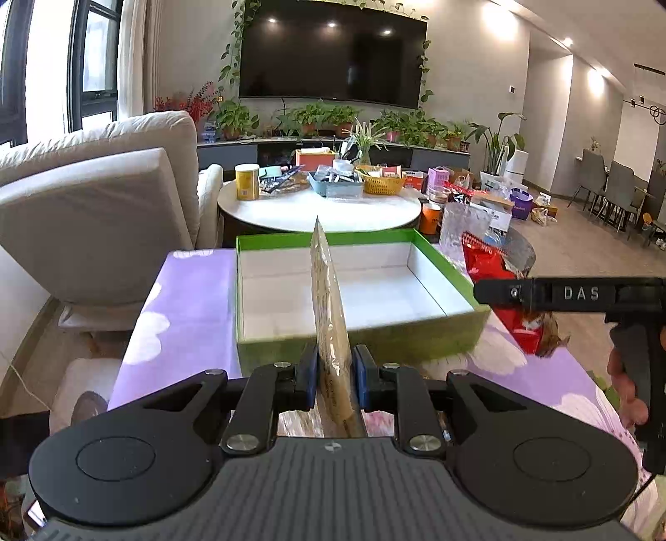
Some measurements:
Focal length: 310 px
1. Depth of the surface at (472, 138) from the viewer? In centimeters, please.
Approx. 274.0 cm
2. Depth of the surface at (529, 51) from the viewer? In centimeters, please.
Approx. 254.1 cm
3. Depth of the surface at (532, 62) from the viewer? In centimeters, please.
Approx. 264.7 cm
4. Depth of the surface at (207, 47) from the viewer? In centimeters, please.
Approx. 184.0 cm
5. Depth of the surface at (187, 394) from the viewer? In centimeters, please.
Approx. 8.2 cm
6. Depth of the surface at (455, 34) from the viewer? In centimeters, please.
Approx. 215.6 cm
